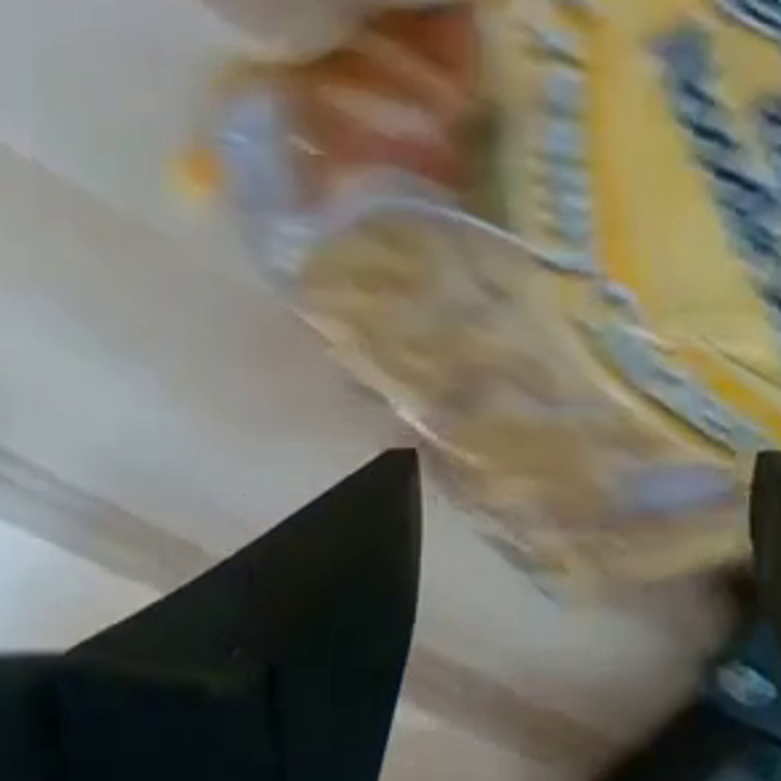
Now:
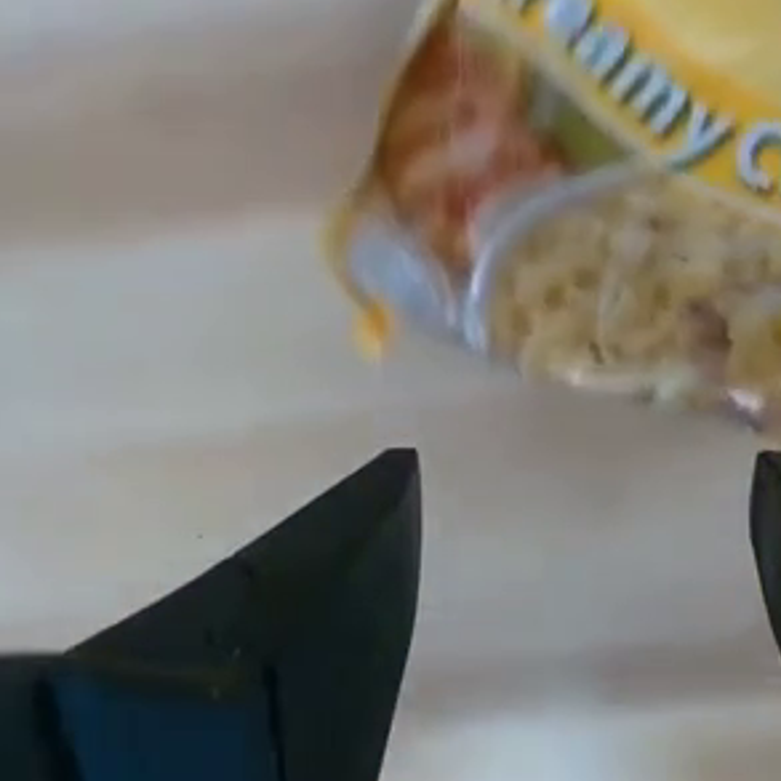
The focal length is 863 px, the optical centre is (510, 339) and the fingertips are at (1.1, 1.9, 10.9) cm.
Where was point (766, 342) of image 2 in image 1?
[498, 430]
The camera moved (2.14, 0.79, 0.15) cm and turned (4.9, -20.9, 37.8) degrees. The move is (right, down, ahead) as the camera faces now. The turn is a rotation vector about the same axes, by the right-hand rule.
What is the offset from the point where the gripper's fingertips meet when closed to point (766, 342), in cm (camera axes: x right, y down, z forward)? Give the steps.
In image 1: (498, 430)
Lens distortion: small
Corrected for the turn = (498, 430) rotated by (-4.9, 20.9, -37.8) degrees = (895, 390)
Shift in x = 895 - 766 = 129 px
Pixels from centre = 895 - 510 = 385 px
Depth = (focal length * move right - pixels from centre * move ahead) / shift = (863 * 2.14 - 385 * 0.15) / 129 = (1846.82 - 57.75) / 129 = 1789.07 / 129 = 13.9 cm
Right of the camera = (x - centre x) * depth / focal length = (766 - 510) * 13.9 / 863 = 4.1 cm
Down from the camera = (y - centre y) * depth / focal length = (342 - 339) * 13.9 / 863 = 0.0 cm
Offset = (right, down, depth) - fingertips = (4.1, 0.0, 13.9) - (1.1, 1.9, 10.9) = (3.0, -1.9, 3.0) cm
Between the fingers? no
